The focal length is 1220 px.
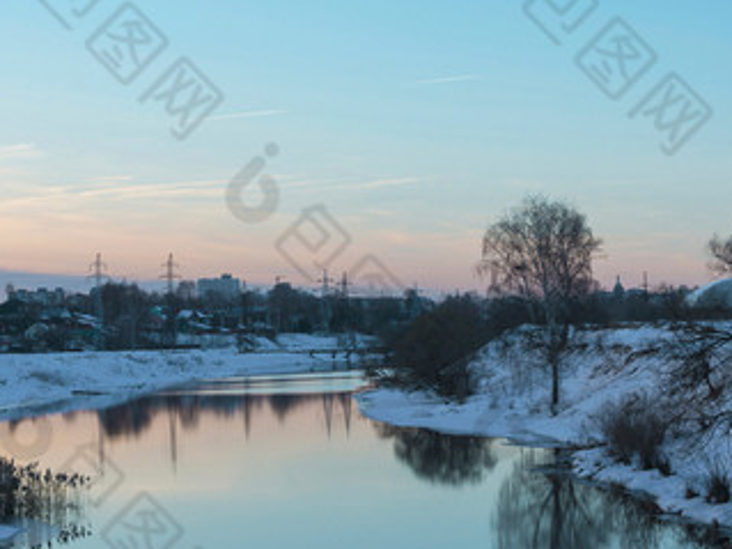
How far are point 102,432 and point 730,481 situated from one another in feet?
82.4

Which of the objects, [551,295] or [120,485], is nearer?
[120,485]

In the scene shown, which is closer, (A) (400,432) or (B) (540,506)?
(B) (540,506)

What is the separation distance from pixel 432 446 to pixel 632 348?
12.4m

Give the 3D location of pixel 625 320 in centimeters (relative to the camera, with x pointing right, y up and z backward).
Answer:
(1614, -285, -7622)

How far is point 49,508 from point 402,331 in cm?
4551

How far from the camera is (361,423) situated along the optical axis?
49.5 meters

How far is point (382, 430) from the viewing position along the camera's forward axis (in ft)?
153

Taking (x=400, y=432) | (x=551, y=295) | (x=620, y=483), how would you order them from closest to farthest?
(x=620, y=483) < (x=400, y=432) < (x=551, y=295)

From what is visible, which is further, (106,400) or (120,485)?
(106,400)

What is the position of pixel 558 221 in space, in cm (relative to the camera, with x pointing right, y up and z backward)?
(970, 266, -6146)

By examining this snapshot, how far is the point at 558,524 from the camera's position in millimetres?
25077

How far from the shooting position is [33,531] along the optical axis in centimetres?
2375

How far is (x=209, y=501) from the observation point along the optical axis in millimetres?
27729

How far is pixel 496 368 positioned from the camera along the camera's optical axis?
60049 millimetres

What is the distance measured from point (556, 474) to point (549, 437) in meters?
10.7

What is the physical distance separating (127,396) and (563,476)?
39975 millimetres

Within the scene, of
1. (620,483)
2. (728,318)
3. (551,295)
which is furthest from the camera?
(551,295)

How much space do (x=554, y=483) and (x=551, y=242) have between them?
30786mm

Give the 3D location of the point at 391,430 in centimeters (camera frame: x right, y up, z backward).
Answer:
(95, -594, -4644)

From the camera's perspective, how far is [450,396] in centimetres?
5801

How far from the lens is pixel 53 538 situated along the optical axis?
76.0ft

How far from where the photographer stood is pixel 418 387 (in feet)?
205
